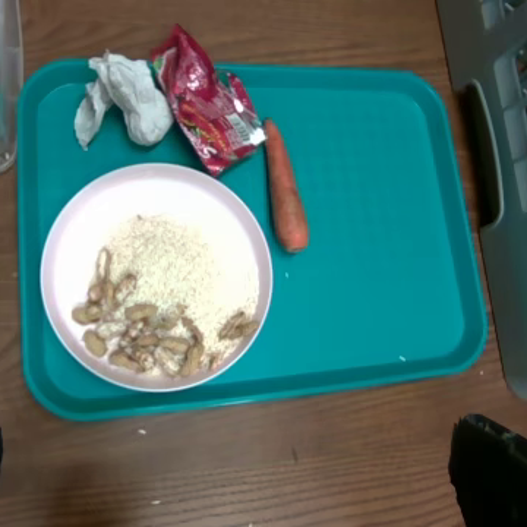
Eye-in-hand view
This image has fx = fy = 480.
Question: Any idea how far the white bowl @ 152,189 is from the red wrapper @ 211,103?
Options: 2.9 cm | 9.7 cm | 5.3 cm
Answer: 9.7 cm

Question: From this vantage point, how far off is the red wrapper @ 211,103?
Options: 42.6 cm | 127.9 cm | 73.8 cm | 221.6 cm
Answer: 42.6 cm

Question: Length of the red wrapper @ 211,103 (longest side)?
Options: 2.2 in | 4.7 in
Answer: 4.7 in

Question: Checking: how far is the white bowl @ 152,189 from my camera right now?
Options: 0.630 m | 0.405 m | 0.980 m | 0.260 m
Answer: 0.405 m

